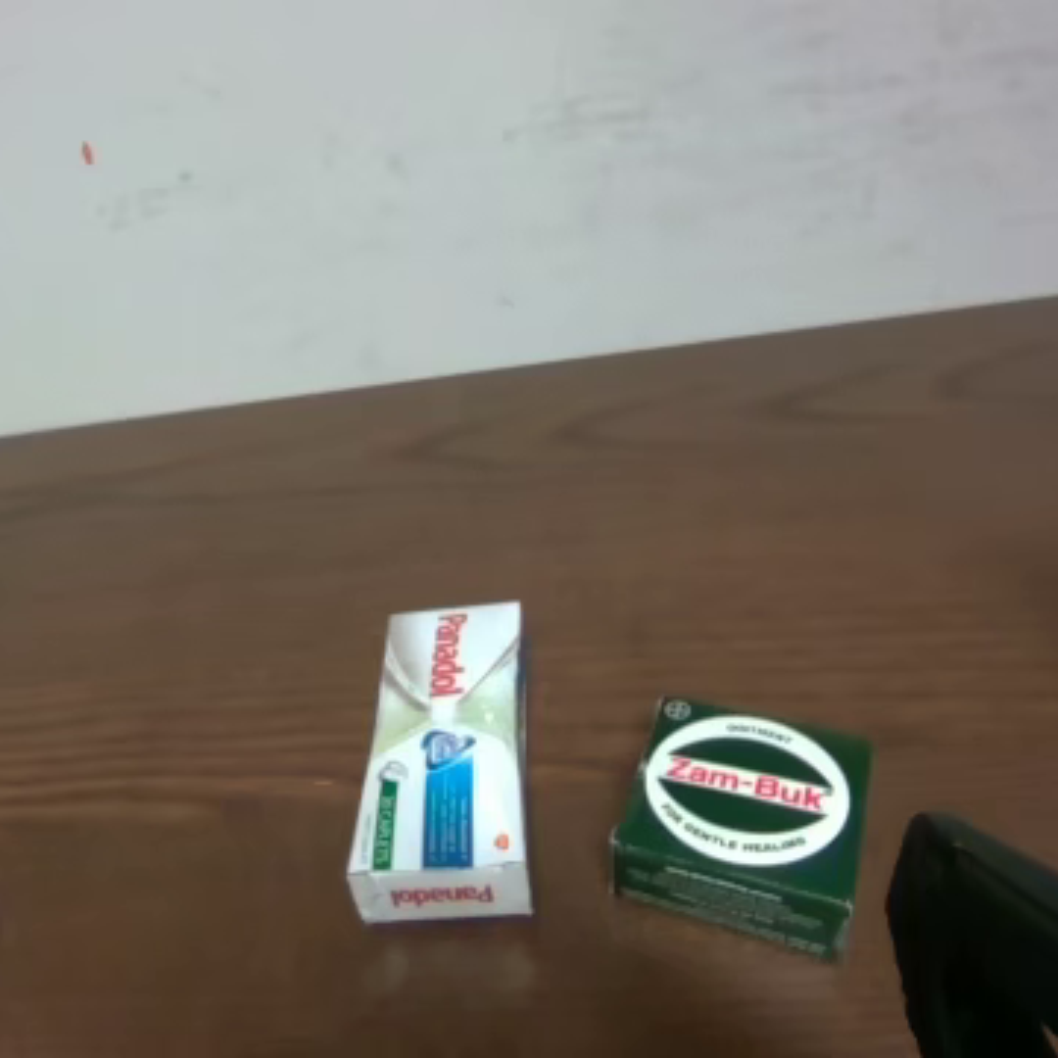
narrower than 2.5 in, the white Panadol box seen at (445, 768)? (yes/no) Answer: yes
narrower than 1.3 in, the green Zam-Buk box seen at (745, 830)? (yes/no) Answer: no
